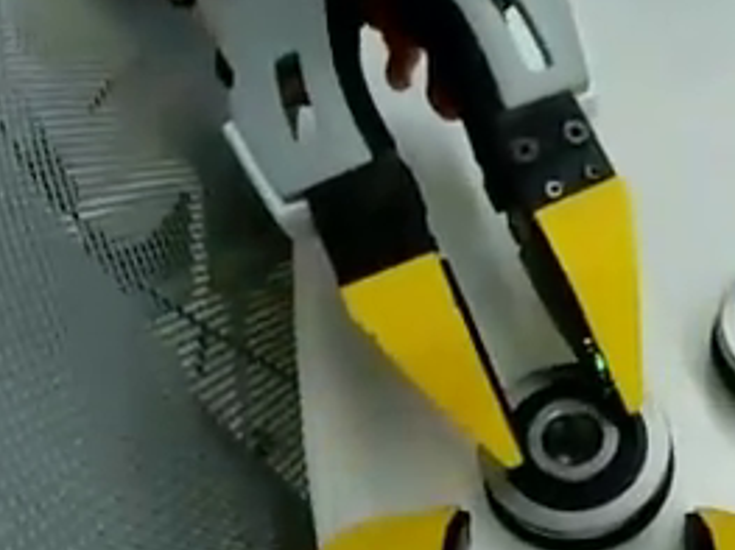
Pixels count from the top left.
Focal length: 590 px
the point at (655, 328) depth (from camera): 14 centimeters
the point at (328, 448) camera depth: 16 centimeters
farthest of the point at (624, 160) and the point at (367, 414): the point at (624, 160)
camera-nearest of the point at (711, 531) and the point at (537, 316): the point at (711, 531)
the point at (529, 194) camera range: 11 centimeters
